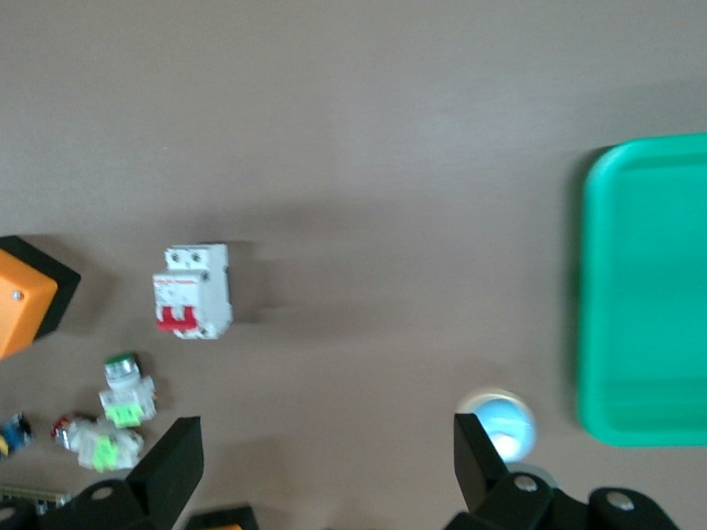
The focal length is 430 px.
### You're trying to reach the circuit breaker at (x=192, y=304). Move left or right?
left

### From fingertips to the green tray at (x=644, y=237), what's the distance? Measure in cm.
33.8 cm

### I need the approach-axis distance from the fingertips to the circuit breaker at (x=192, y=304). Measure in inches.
7.1 in

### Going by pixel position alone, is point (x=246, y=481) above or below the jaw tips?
below

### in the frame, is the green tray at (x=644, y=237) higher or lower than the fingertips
higher

